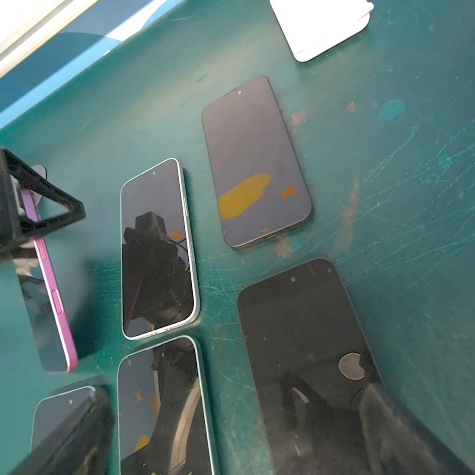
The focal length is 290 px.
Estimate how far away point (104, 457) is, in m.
0.092
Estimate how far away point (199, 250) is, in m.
0.239
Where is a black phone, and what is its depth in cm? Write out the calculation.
Location: (302, 357)
Endpoints: (259, 406), (380, 379)
Apparent size = sqrt((380 - 259)^2 + (406 - 379)^2) = 124 px
Real size ≈ 6.9 cm
Distance = focal length * real size / apparent size = 290 * 6.9 / 124 = 16.1 cm
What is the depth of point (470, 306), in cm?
15.1
